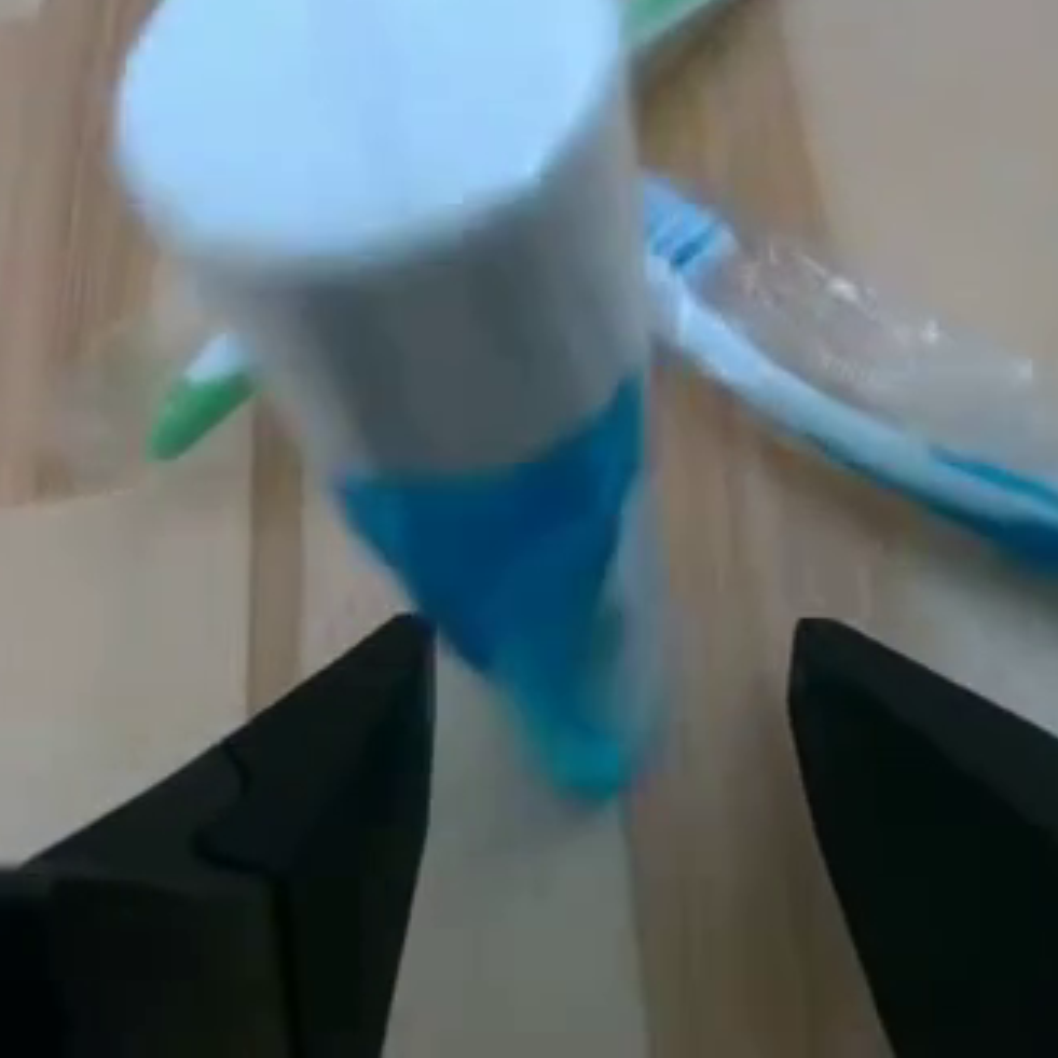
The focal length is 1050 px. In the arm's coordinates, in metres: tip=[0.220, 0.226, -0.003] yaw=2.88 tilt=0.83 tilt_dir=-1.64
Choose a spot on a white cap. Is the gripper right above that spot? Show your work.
White cap: pixel (422, 409)
Going straight down, the gripper lands at: (621, 660)
Gap right in the image ≈ -0.002 m
Gap up in the image ≈ -0.006 m (as if seen from straight overhead; perspective puts the point's pixel above the landing spot)
Image right, in the arm's axes = (cos(yaw), sin(yaw)) = (cos(2.88), sin(2.88)) = (-0.966, 0.259)
Image up, in the arm's axes = (-sin(yaw), cos(yaw)) = (-0.259, -0.966)
Move = gap right × image right + gap up × image up = -0.002 × (-0.966, 0.259) + (-0.006) × (-0.259, -0.966) = (0.003, 0.005) m
Target = tip + move = (0.220, 0.226) + (0.003, 0.005) = (0.223, 0.231) m
Length of the move = √(0.003² + 0.005²) = 0.006 m
Lined up (within 0.02 m)? 0.006 < 0.02, so yes
